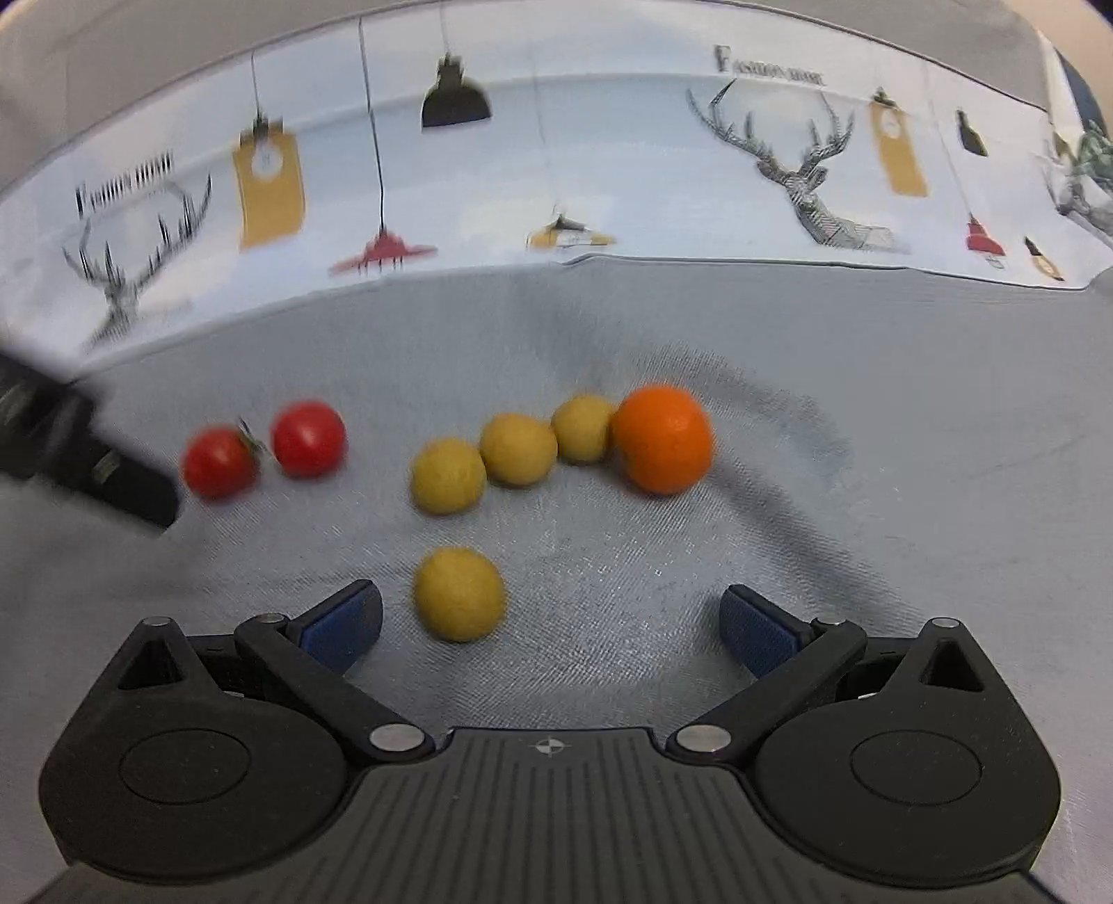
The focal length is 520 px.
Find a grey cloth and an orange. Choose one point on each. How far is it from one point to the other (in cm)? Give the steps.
Grey cloth: pixel (870, 522), depth ≈ 15.4 cm
Orange: pixel (663, 440), depth ≈ 16.2 cm
Gap in the image plane ≈ 7.8 cm
Depth gap = 16.2 - 15.4 = 0.8 cm
Distance = √(gap in the image plane² + depth gap²) = √(7.8² + 0.8²) = 7.8 cm
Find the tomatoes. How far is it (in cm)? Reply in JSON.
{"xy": [221, 463], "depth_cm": 17.0}
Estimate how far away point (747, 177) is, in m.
0.379
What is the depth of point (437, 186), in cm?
36.3
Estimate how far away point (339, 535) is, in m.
0.163
